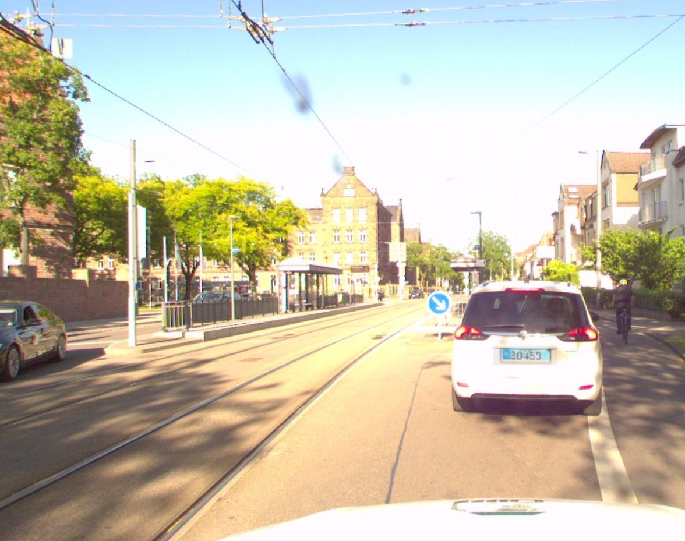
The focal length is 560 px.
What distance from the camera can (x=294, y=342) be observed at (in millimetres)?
17851

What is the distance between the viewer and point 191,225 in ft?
194

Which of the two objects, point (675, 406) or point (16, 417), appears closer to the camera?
point (675, 406)

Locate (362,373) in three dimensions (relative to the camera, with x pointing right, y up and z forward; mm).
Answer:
(463, -1855, 10508)

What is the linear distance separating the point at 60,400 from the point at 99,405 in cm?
93

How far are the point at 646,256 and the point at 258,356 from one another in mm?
20328

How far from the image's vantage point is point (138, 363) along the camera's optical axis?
14296 millimetres

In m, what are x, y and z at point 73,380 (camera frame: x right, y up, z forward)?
(-4.70, -2.04, 12.11)

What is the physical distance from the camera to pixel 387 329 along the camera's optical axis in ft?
71.5

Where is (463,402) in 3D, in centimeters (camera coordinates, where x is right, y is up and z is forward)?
(140, -148, 625)

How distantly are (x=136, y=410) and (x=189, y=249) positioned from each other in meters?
60.7

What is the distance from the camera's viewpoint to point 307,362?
41.3 ft

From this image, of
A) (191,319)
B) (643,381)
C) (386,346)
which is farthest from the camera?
(191,319)

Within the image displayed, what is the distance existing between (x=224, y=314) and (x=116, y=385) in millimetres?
15480

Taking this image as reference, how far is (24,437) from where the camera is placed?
7.24 metres

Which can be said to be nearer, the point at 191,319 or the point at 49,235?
the point at 191,319

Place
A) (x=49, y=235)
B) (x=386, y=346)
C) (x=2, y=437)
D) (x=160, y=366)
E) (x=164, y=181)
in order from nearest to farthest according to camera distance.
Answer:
(x=2, y=437)
(x=160, y=366)
(x=386, y=346)
(x=49, y=235)
(x=164, y=181)

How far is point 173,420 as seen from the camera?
765cm

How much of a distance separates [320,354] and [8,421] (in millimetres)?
6584

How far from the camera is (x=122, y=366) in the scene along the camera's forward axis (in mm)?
13776

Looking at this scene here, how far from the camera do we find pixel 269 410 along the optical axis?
25.3ft

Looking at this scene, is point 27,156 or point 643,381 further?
point 27,156

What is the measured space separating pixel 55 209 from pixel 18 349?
1363 inches
